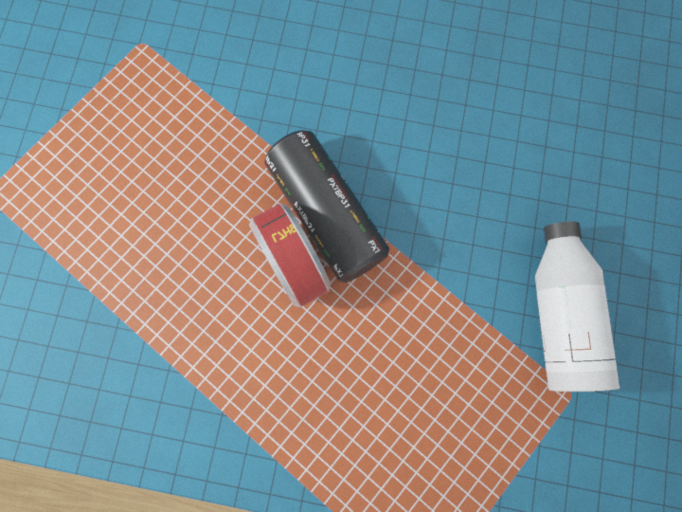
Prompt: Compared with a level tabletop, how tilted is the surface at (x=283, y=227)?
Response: 19 degrees.

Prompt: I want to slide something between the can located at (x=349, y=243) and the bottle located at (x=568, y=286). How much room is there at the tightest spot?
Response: 13 cm.

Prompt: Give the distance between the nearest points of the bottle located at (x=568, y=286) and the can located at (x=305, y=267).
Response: 18 cm.

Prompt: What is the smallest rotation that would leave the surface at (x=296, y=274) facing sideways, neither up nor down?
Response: 57 degrees.

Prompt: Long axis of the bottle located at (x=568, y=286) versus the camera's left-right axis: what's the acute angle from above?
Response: 87 degrees.

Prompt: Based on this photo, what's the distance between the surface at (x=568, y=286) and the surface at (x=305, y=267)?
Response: 22 cm.

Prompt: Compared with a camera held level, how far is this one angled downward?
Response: 79 degrees.

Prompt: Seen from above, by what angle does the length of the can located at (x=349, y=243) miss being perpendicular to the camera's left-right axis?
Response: 35 degrees.

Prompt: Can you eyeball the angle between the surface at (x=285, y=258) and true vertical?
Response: 78 degrees.

